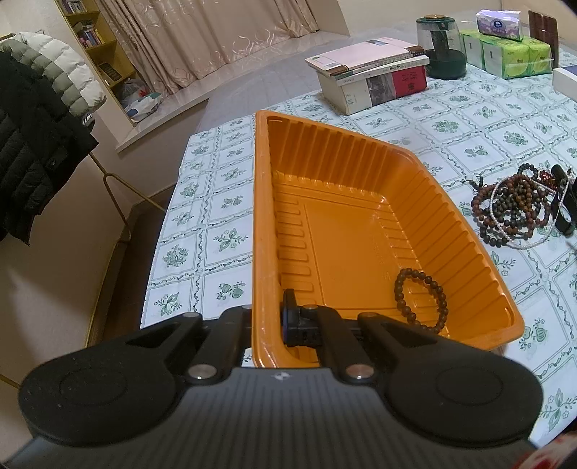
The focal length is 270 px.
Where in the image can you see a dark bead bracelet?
(399,289)

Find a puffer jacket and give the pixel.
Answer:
(32, 144)

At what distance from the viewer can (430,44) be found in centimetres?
45.5

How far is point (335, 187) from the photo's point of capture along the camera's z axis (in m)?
0.305

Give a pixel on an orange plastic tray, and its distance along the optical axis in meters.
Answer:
(260,217), 0.151 meters

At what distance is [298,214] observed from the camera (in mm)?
255

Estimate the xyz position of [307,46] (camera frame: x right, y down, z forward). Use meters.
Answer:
(0.140, -0.970, 1.192)

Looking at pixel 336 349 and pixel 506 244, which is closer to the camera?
pixel 336 349

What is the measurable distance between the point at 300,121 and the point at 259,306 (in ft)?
0.716

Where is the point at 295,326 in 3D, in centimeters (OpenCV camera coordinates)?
(0.6, 3.9, 10.1)

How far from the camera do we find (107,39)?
1.387 meters

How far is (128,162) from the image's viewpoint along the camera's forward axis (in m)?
1.410

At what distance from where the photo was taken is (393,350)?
0.214 ft

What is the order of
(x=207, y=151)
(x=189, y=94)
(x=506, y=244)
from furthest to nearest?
(x=189, y=94) → (x=207, y=151) → (x=506, y=244)

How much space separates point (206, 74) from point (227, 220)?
1822mm

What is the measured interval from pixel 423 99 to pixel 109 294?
4.960 ft

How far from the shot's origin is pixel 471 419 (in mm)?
33

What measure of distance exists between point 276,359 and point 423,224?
221 millimetres

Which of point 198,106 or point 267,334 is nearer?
point 267,334

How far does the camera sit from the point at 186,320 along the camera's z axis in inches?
3.36
